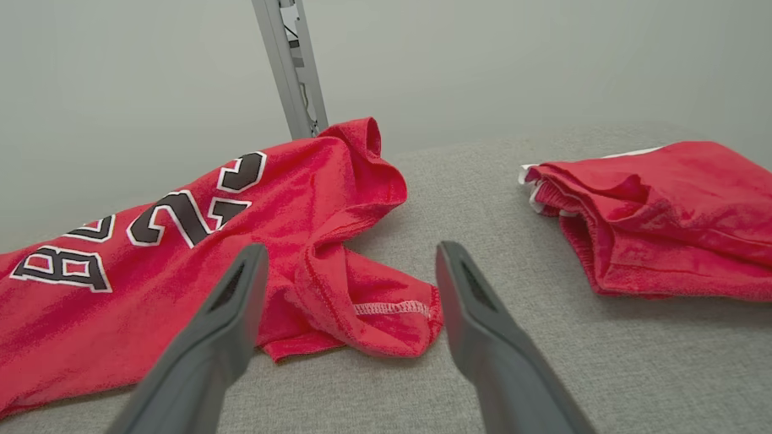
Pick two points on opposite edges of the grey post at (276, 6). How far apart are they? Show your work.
Real size ≈ 7.1 cm
Edge pixels: (254, 11), (301, 1)
Size in pixels = √((301 − 254)² + (11 − 1)²) = 48 px
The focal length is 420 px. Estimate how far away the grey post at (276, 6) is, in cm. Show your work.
Distance = focal length × real size ÷ size in pixels = 420 × 7.1 ÷ 48 = 62.1 cm
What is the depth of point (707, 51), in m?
0.64
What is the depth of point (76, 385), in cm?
22.4
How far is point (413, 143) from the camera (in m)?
0.74
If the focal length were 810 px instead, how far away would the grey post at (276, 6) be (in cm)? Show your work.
Distance = focal length × real size ÷ size in pixels = 810 × 7.1 ÷ 48 = 119.8 cm
